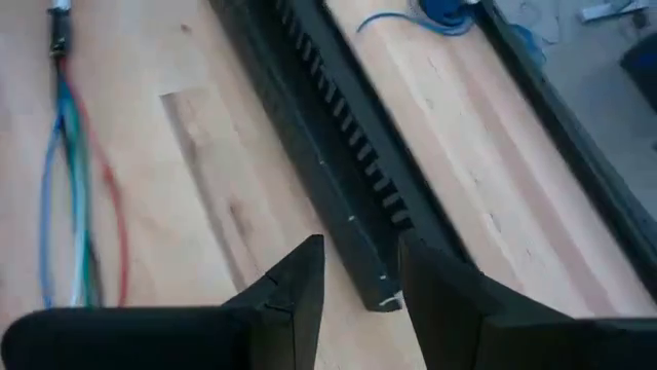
Please report the distance between the lens and the black bar located at (x=339, y=154). No need to be exact.
27 centimetres
Please report the distance between the lens and the spot at (x=121, y=150). No need to be exact.
23 centimetres
Please report the distance between the lens and the spot at (x=539, y=39). No need to be exact.
184 centimetres
Please report the distance between the lens and the spot at (x=641, y=169). No need to be exact.
172 centimetres
